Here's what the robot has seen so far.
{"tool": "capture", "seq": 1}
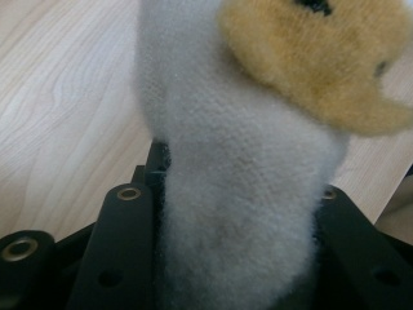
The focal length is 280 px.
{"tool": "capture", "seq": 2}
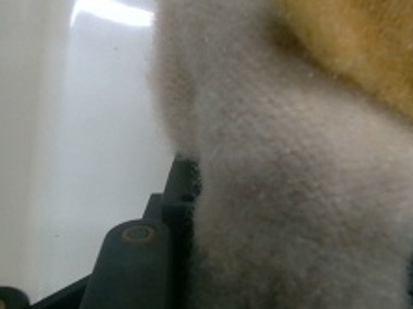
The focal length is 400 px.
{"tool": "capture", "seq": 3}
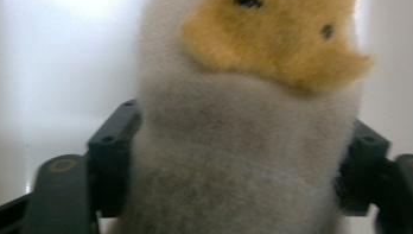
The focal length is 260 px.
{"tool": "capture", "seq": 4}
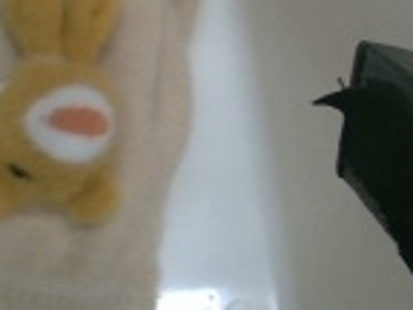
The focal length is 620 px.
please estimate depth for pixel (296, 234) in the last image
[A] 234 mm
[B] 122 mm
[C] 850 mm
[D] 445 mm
A
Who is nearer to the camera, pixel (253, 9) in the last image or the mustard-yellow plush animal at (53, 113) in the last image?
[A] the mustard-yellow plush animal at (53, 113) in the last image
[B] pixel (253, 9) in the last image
A
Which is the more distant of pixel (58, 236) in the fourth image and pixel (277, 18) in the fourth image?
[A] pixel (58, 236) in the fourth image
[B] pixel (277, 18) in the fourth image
B
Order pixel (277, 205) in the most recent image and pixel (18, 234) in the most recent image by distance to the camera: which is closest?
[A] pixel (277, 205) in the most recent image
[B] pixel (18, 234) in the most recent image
B
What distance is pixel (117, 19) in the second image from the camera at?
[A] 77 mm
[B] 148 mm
B
